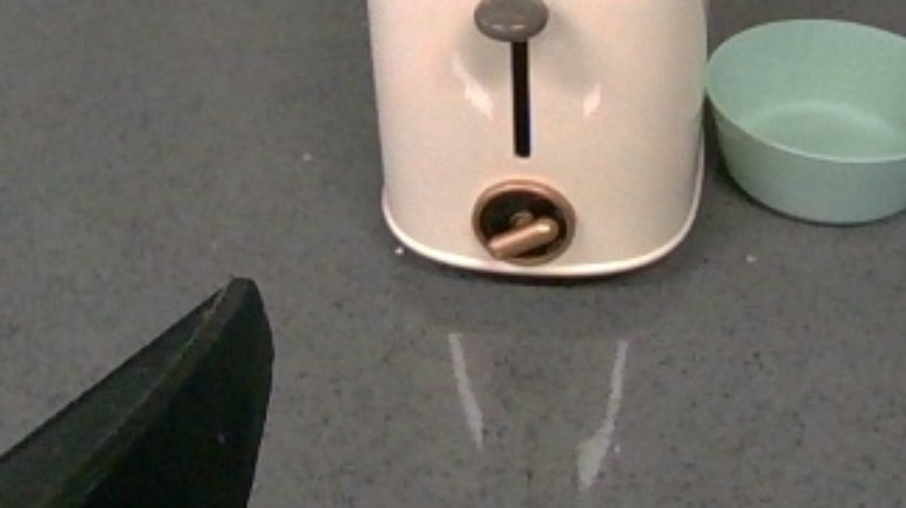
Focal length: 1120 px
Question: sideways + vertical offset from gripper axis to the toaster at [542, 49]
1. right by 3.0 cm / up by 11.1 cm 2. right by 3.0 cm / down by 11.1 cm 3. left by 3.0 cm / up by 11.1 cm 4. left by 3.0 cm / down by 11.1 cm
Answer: 4.

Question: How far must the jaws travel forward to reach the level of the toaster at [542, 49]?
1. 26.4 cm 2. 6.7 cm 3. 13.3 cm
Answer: 1.

